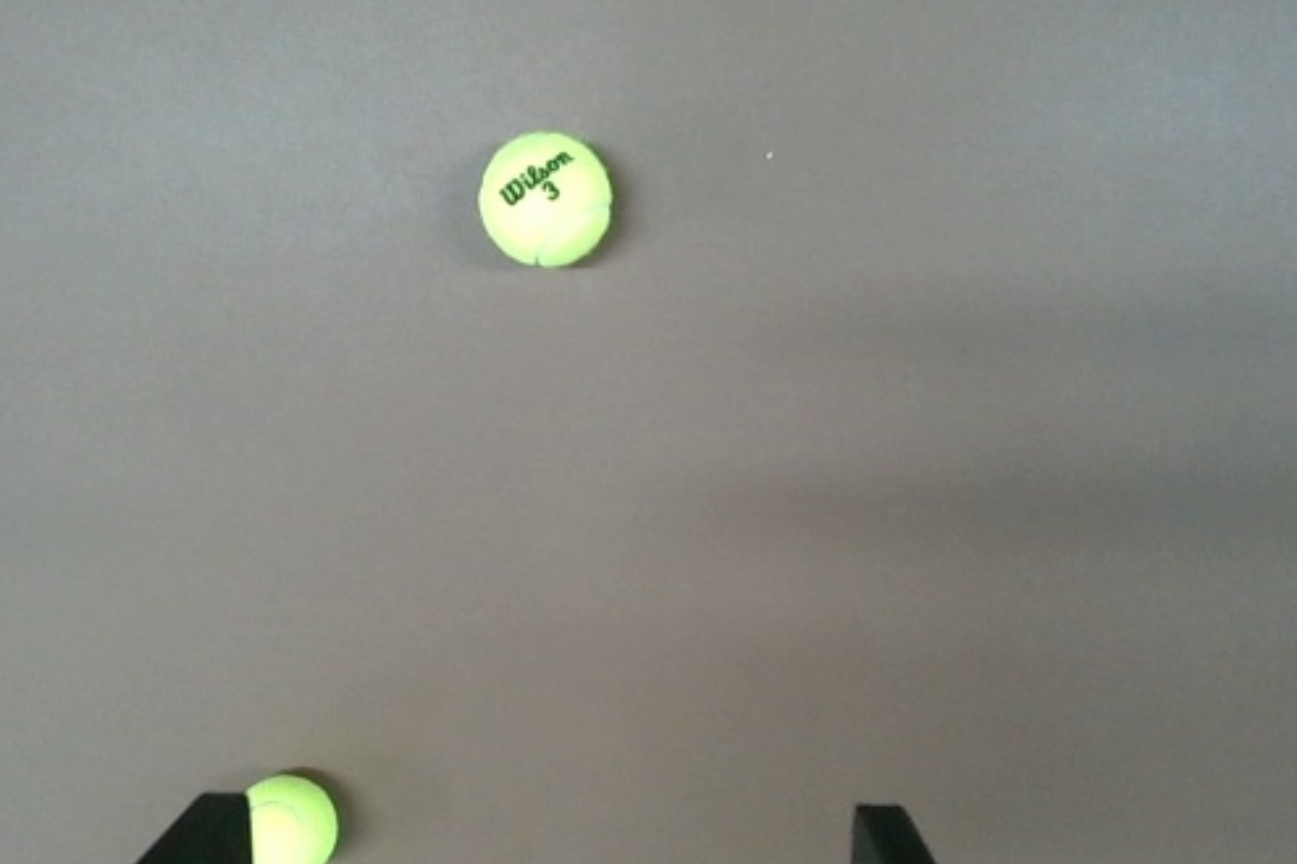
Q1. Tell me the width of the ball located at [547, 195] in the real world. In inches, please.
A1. Around 2.6 in across.

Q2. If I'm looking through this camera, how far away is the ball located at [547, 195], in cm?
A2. About 50.5 cm.

